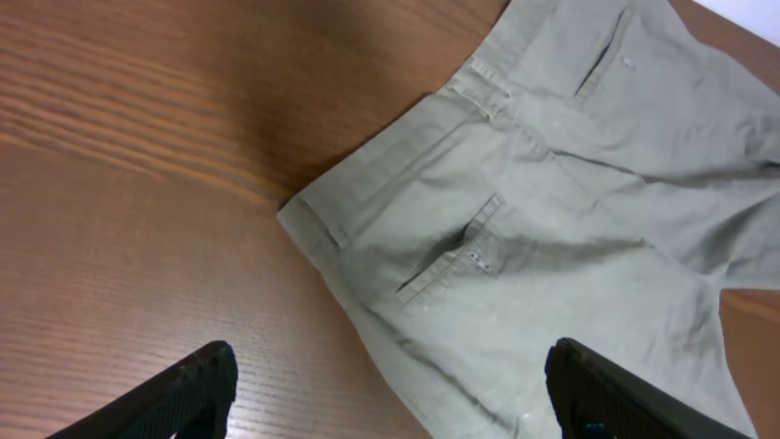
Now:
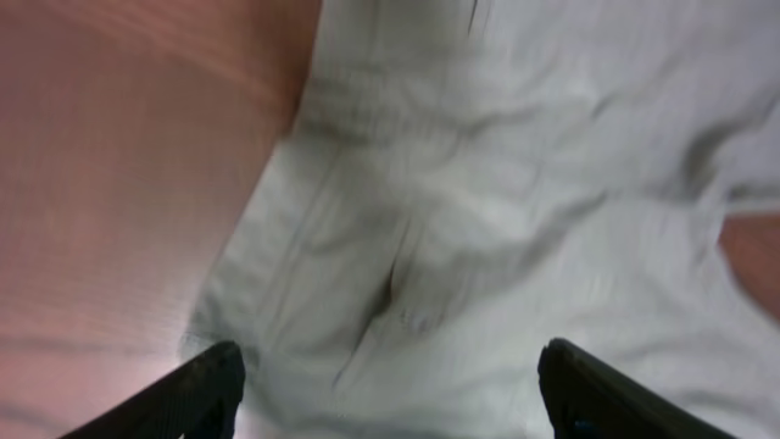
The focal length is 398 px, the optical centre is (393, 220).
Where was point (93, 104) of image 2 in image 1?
[101, 230]
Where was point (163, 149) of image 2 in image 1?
[165, 263]
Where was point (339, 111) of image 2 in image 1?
[320, 213]
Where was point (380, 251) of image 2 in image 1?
[366, 333]
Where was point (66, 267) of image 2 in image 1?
[73, 384]
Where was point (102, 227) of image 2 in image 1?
[109, 341]
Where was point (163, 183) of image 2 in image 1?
[165, 294]
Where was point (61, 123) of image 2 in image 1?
[72, 250]
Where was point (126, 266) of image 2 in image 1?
[131, 375]
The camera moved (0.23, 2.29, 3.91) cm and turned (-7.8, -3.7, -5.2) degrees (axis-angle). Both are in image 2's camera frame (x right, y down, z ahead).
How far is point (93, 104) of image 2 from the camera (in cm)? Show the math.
Same point in image 1: (101, 230)
Lens distortion: small
Without the rotation = (101, 230) rotated by (7.8, 3.7, 5.2) degrees = (139, 152)
Parallax in y = 152 - 104 = 48 px
Pixels from centre = 152 - 220 = -68 px
Depth = (focal length × move down - pixels from centre × move ahead) / parallax = (398 × 2.29 - (-68) × 3.91) / 48 = (911.42 - (-265.88)) / 48 = 1177.3 / 48 = 24.5 cm
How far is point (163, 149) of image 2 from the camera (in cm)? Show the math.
Same point in image 1: (165, 263)
Lens distortion: small
Without the rotation = (165, 263) rotated by (7.8, 3.7, 5.2) degrees = (198, 189)
Parallax in y = 189 - 149 = 40 px
Pixels from centre = 189 - 220 = -31 px
Depth = (focal length × move down - pixels from centre × move ahead) / parallax = (398 × 2.29 - (-31) × 3.91) / 40 = (911.42 - (-121.21)) / 40 = 1032.63 / 40 = 25.8 cm
